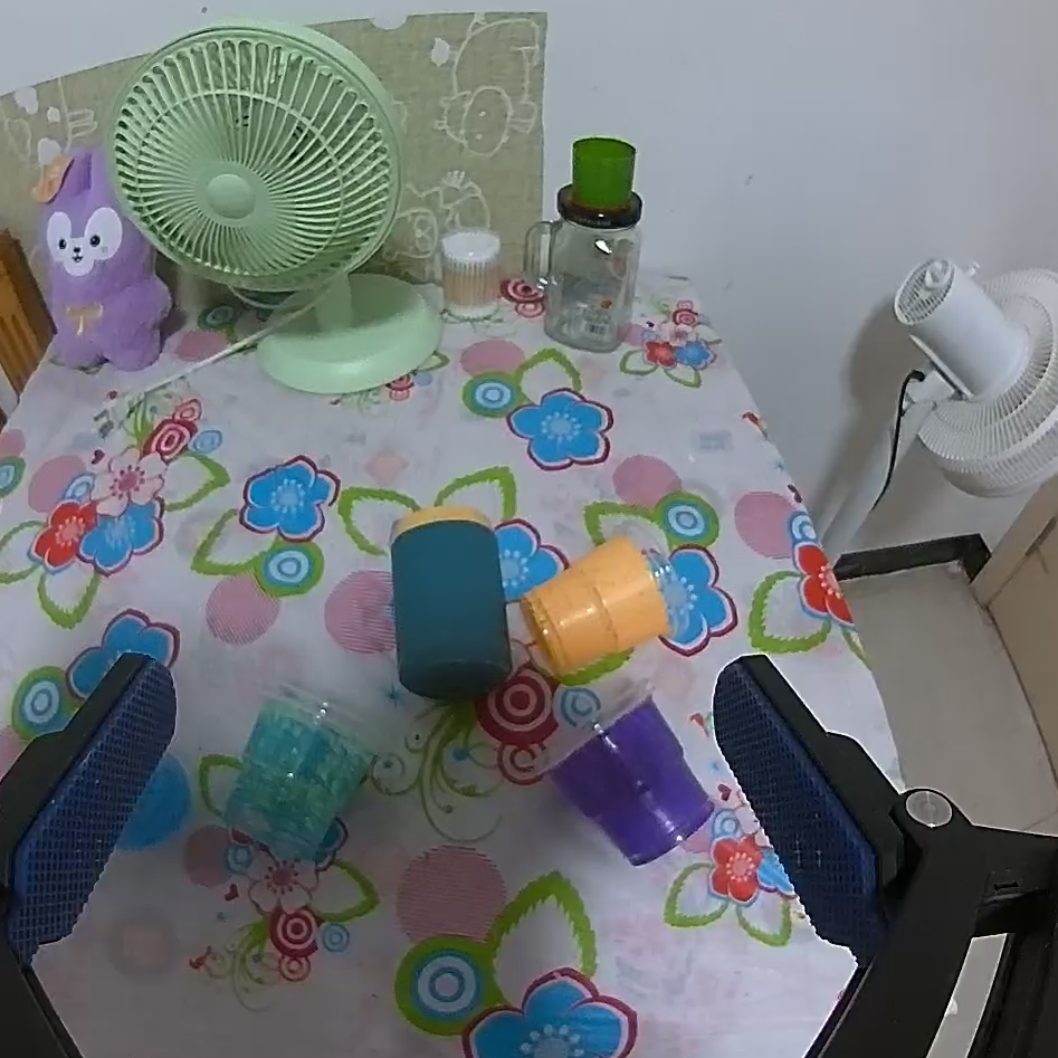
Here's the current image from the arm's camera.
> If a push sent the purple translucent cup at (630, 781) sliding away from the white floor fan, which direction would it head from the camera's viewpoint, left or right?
Left.
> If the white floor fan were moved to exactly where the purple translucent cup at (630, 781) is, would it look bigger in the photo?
Yes.
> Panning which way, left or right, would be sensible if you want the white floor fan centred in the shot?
Right.
